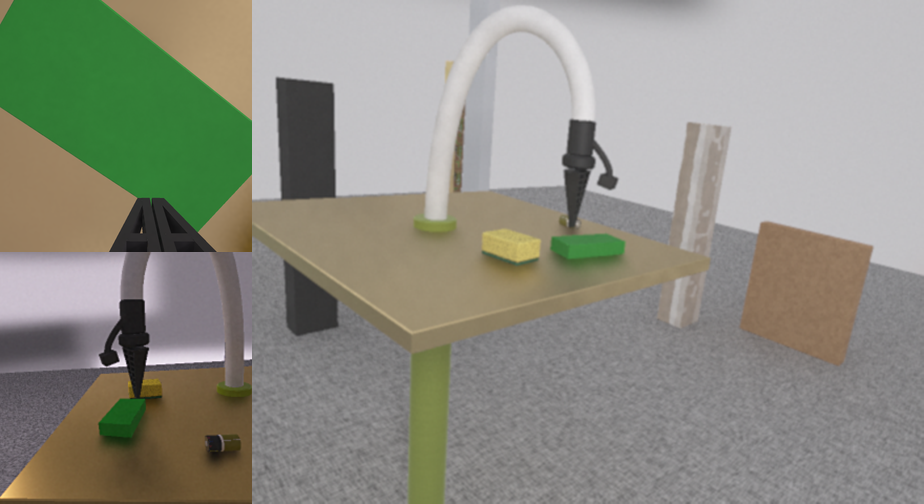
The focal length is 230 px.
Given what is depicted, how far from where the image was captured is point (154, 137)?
0.362ft

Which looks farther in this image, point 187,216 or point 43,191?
point 43,191

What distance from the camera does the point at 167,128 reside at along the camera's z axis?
0.109m

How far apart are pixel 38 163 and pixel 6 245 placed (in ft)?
0.221

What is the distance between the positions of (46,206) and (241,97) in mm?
142

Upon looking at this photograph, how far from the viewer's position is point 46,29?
0.322 feet

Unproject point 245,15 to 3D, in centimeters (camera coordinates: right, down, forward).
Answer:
(6.5, -6.0, 12.3)

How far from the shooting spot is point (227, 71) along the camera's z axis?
13.0 centimetres

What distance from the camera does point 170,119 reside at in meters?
0.108

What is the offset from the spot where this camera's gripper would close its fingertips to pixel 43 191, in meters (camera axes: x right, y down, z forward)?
(-0.064, 0.008, 0.051)

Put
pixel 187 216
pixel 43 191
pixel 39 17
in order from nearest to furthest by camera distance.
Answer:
pixel 39 17 < pixel 187 216 < pixel 43 191

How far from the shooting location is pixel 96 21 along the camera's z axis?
9.8 cm

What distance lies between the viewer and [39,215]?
152mm

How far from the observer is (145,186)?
11.6 centimetres

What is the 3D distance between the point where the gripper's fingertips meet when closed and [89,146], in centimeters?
4.0

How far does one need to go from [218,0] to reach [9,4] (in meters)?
0.112

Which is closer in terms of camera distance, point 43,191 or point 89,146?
point 89,146

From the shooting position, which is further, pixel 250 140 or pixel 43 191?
pixel 43 191

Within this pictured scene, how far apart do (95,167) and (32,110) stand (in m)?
0.041

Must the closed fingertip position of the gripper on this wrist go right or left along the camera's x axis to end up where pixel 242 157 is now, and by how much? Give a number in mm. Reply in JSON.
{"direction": "right", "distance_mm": 48}

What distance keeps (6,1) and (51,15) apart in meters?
0.044

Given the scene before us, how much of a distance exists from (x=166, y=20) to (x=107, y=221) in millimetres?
131

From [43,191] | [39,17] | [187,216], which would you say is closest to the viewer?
[39,17]

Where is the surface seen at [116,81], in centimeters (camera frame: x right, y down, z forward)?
(-0.4, -2.0, 10.4)

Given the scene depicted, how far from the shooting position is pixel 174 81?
104 mm

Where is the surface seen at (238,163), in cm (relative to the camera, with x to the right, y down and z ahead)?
(5.7, 1.9, 11.4)
